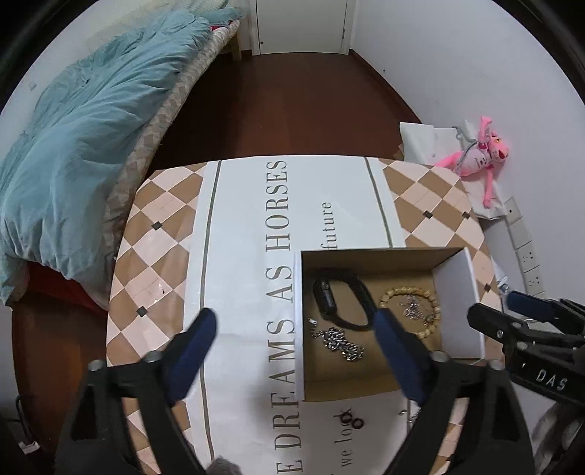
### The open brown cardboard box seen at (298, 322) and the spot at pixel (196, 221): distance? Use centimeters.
Just about 19.5 cm.

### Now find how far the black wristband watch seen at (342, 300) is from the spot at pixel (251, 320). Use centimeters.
Approximately 9.9 cm.

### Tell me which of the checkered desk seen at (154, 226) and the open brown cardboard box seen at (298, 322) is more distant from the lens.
That would be the checkered desk.

